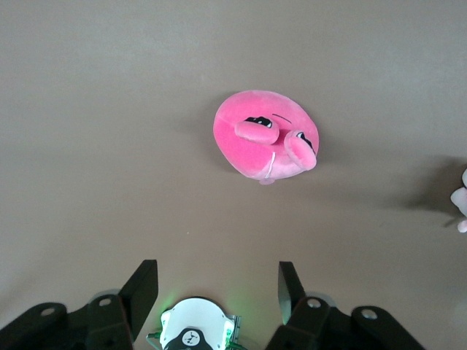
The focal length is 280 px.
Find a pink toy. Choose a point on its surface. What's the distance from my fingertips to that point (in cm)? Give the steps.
Where the fingertips would meet: at (217, 284), depth ≈ 16.4 cm
Pink toy: at (266, 136), depth ≈ 37.9 cm
Forward = object depth - fingertip depth = 37.9 - 16.4 = 21.5 cm
Right of the fingertips ≈ 5.2 cm
Down from the fingertips ≈ -11.8 cm
Straight-line distance = √(forward² + right² + down²) = √(21.5² + 5.2² + (-11.8)²) = 25.1 cm
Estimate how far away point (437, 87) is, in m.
0.516
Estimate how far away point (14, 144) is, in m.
0.602
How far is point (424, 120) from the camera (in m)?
0.534
